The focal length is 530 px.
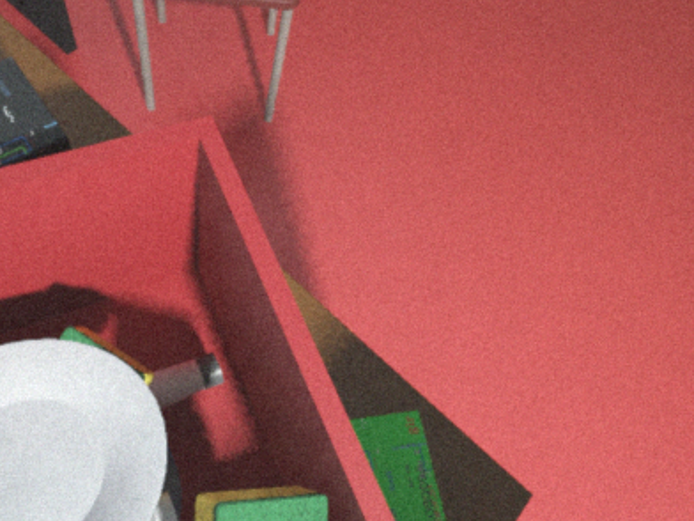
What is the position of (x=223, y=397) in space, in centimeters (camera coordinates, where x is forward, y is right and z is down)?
(47.9, -11.7, 13.1)

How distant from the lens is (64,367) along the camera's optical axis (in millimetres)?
329

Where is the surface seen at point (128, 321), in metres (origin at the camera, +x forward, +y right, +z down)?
(0.484, -0.213, 0.060)

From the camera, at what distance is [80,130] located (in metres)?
0.560

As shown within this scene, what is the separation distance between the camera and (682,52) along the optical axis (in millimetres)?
2382

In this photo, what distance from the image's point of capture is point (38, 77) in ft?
1.885

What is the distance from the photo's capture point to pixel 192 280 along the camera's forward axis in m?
0.519

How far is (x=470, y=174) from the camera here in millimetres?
1854

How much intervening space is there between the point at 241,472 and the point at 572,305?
1494 mm

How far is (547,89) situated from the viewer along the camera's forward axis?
6.931 ft

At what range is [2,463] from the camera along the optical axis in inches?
11.31
